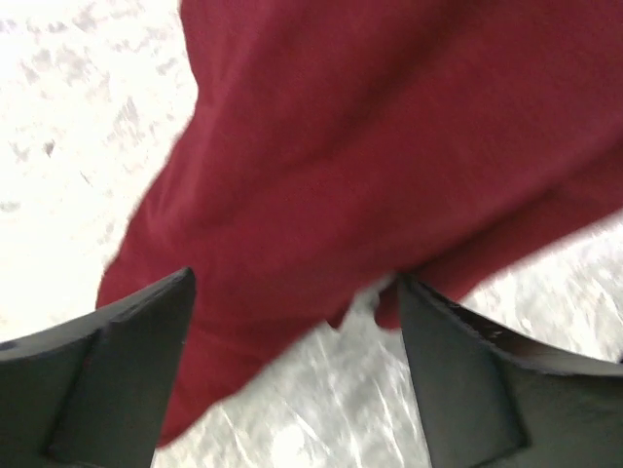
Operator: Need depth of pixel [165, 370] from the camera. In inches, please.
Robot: 4.8 in
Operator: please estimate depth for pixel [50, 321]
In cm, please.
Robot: 25.1 cm
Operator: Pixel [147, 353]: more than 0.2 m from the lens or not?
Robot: No
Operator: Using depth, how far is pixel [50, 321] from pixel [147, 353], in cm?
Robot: 19.3 cm
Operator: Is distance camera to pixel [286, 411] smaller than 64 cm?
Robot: Yes
